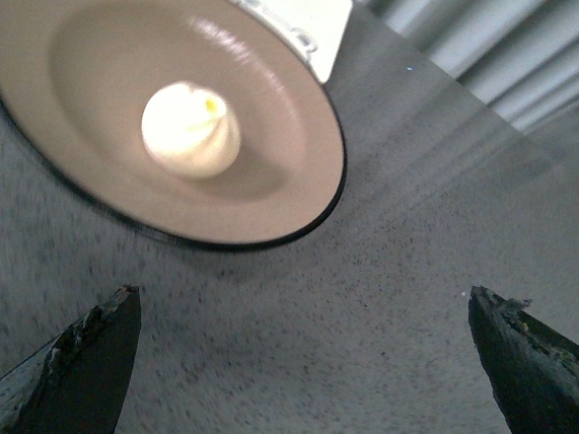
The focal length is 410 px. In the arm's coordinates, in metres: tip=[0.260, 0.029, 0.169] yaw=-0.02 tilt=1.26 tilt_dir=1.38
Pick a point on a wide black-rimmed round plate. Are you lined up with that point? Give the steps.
Wide black-rimmed round plate: pixel (82, 38)
Spot straight below the gripper: (151, 408)
Error right in the image ≈ -0.091 m
Error up in the image ≈ 0.183 m
Image right, in the arm's axes = (cos(yaw), sin(yaw)) = (cos(-0.02), sin(-0.02)) = (1.000, -0.020)
Image up, in the arm's axes = (-sin(yaw), cos(yaw)) = (0.020, 1.000)
Move = error right × image right + error up × image up = -0.091 × (1.000, -0.020) + 0.183 × (0.020, 1.000) = (-0.087, 0.185) m
New position = tip + move = (0.260, 0.029) + (-0.087, 0.185) = (0.173, 0.214) m
Length of the move = √((-0.087)² + 0.185²) = 0.204 m
Lined up (within 0.02 m)? 0.204 ≥ 0.02, so no
